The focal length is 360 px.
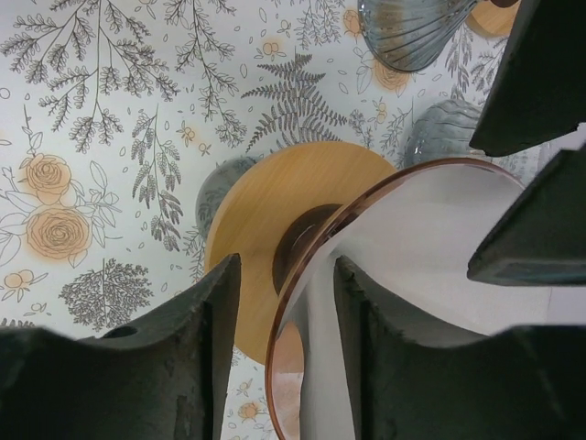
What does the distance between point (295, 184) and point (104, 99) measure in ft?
0.559

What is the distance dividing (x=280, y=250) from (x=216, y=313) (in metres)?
0.068

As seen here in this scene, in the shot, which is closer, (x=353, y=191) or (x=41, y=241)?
(x=353, y=191)

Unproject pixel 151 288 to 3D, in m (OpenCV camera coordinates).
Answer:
(-0.113, 0.054, 0.289)

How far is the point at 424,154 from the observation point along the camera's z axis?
33.5 cm

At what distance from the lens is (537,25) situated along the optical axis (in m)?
0.090

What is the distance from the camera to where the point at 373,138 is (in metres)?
0.344

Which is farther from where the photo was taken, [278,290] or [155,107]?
[155,107]

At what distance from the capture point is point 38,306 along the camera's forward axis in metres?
0.259

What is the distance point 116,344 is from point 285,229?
109 millimetres

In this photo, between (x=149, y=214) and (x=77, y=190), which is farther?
(x=149, y=214)

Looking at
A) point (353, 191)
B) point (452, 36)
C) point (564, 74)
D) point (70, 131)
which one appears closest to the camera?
point (564, 74)

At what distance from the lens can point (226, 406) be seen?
0.342 meters

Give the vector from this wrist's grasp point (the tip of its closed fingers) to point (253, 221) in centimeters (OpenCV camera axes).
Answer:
(-1.5, -1.8, 1.1)

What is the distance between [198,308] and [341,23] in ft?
0.975

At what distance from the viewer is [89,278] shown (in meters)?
0.268

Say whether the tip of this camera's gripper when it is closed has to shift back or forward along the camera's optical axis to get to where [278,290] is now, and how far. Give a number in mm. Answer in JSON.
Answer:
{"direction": "forward", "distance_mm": 18}

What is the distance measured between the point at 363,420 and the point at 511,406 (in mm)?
66

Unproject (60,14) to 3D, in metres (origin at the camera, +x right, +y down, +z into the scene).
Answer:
(-0.148, -0.133, 0.229)

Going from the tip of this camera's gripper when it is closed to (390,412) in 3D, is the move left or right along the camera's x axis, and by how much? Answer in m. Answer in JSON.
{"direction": "right", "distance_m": 0.022}

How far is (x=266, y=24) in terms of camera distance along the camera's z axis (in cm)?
28.2

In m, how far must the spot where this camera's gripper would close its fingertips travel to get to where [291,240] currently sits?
0.019

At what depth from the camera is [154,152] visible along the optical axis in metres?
0.269

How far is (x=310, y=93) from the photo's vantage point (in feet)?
1.014

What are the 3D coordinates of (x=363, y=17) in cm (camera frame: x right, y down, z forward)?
(6.3, -17.8, 31.3)

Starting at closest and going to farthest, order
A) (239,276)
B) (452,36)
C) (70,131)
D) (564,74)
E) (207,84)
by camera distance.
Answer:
(564,74) < (239,276) < (70,131) < (207,84) < (452,36)

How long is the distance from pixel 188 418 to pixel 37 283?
0.241 meters
